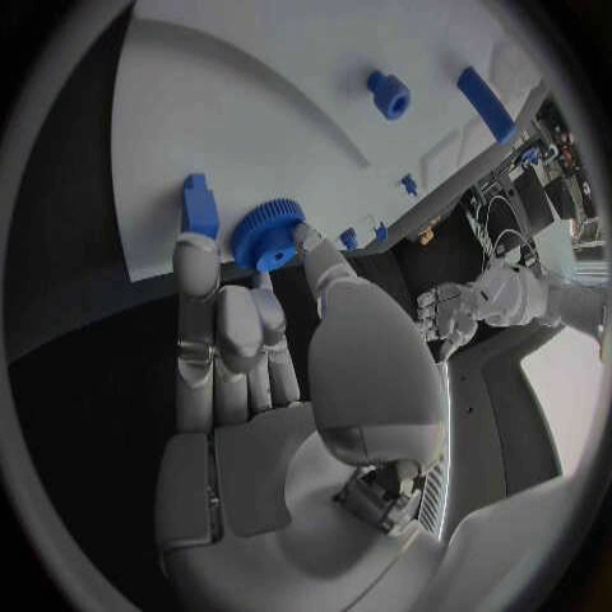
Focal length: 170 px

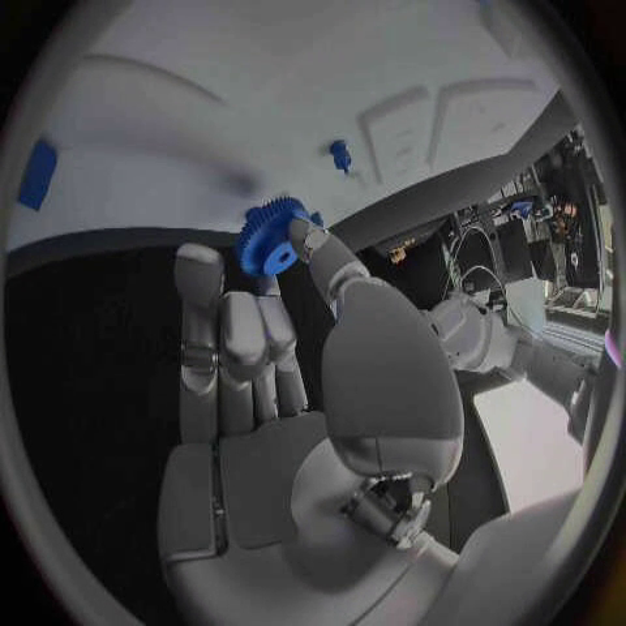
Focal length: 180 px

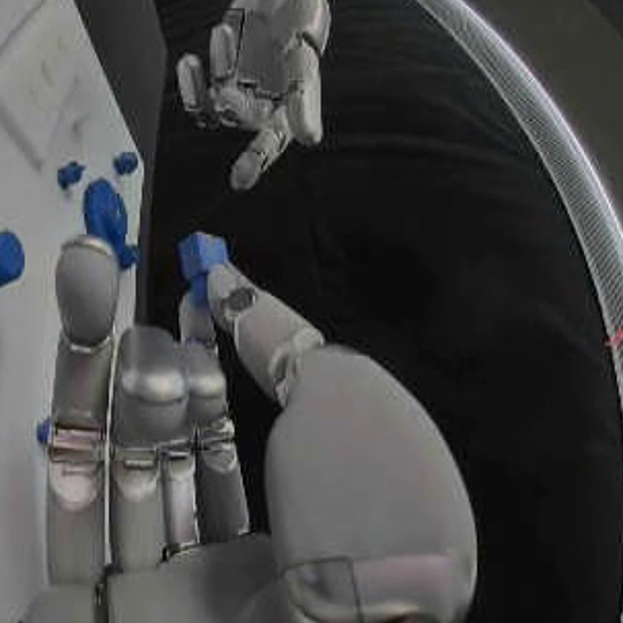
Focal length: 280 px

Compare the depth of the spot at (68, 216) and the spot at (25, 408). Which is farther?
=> spot at (68, 216)
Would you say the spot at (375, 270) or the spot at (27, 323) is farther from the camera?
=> spot at (375, 270)
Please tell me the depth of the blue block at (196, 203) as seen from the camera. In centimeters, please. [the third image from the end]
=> 5.4
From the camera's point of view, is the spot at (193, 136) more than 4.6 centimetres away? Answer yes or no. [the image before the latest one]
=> Yes
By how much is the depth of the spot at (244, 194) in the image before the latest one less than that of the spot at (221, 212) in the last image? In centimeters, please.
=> 71.9
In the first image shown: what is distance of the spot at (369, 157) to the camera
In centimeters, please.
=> 9.6
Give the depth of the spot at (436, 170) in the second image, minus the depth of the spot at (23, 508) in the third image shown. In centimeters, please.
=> 10.9
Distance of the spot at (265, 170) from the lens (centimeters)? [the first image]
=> 7.8
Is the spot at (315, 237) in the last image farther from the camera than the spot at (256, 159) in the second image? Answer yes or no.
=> Yes
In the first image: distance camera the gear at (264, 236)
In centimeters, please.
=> 11.1
